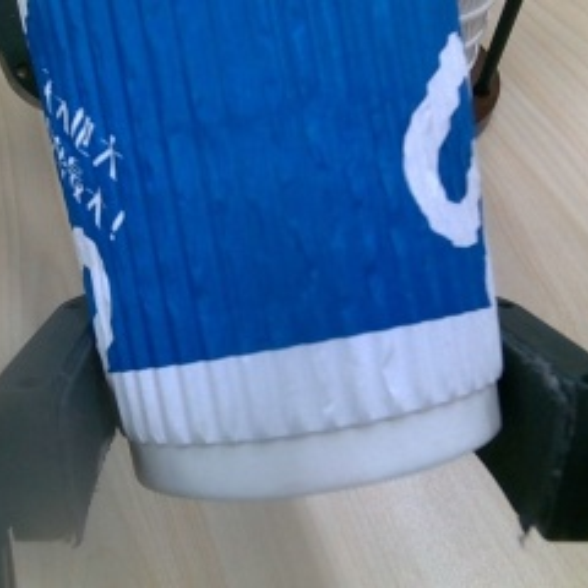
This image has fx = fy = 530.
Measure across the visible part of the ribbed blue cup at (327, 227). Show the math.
Actual size: about 5.3 cm
Opposite edges: (79, 257), (480, 210)
Size in the image = sqrt((480 - 79)^2 + (257 - 210)^2) = 404 px
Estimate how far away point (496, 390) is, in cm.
7.7
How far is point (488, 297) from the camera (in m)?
0.072
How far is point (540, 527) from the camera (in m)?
0.075
